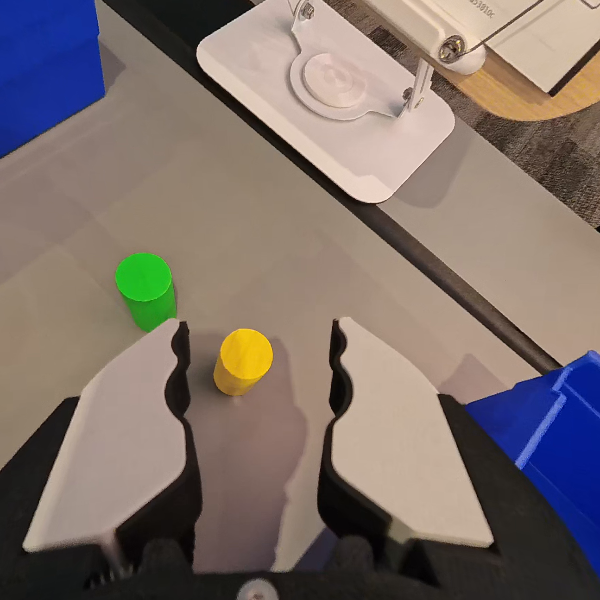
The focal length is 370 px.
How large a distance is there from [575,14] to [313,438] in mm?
264

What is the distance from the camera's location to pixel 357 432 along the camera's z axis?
3.18 inches

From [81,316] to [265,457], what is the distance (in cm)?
16.2

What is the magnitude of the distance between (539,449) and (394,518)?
0.908 feet

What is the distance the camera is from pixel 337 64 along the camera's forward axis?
39.2cm

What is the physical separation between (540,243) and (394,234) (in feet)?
0.493

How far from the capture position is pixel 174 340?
0.362 ft

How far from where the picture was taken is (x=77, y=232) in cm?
27.0

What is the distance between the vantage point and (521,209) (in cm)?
40.1

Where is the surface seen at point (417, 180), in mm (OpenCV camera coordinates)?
(106, -107, 379)

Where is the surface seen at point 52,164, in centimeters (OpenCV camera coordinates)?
(-19.3, -10.3, 28.6)

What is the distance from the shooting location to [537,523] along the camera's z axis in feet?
0.211

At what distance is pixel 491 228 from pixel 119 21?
39.1 cm

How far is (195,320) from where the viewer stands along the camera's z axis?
269mm

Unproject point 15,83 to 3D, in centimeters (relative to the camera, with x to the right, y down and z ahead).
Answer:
(-18.9, -14.1, 24.8)

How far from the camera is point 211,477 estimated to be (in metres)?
0.230

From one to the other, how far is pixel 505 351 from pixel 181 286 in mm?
273

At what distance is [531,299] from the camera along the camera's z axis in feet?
1.182
